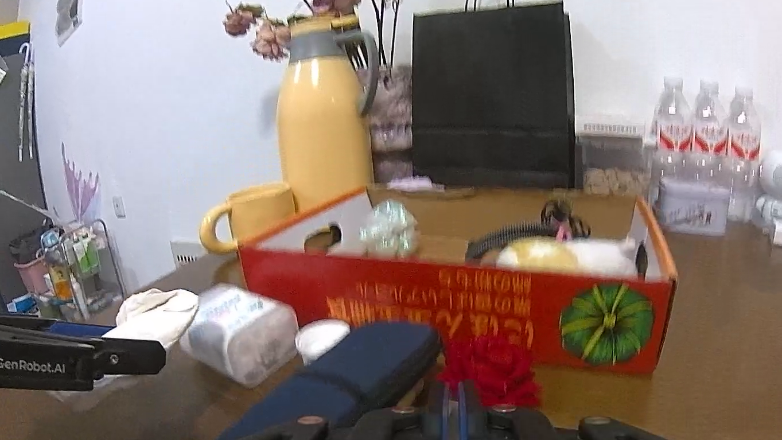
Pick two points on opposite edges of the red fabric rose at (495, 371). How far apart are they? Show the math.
True size ~ 5.0 cm
Opposite edges: (442, 371), (532, 371)
Apparent size = 532 - 442 = 90 px
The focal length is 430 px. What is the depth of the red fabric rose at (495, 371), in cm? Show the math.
Distance = focal length * true size / apparent size = 430 * 5.0 / 90 = 23.9 cm
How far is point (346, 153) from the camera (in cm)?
56.4
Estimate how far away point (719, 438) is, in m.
0.196
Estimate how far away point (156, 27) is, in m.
0.890
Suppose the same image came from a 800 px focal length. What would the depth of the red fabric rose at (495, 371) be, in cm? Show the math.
Distance = focal length * true size / apparent size = 800 * 5.0 / 90 = 44.4 cm
